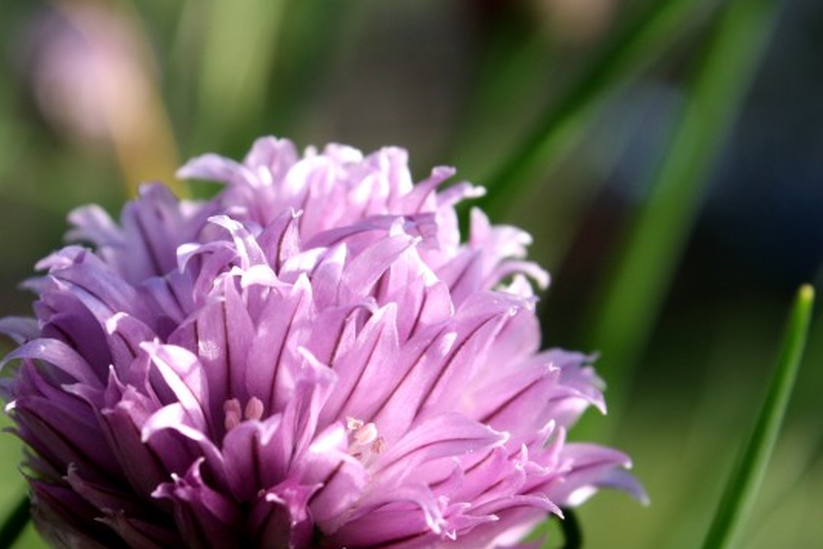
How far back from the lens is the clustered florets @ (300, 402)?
0.11 m.

